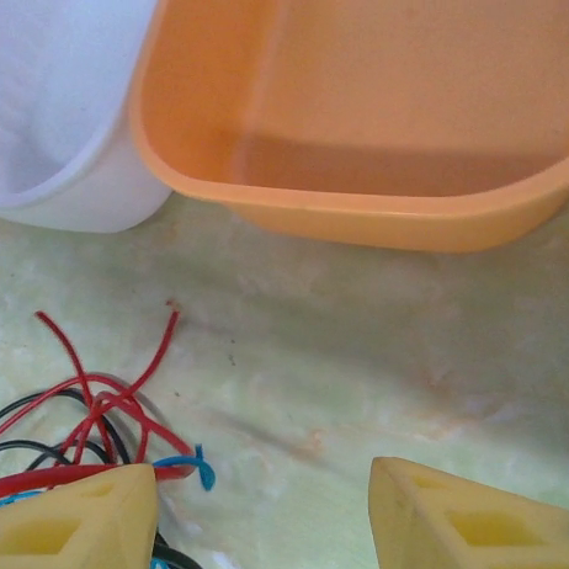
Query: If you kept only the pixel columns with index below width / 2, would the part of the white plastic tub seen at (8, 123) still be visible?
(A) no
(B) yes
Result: B
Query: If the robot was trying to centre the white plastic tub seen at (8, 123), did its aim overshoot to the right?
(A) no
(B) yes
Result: B
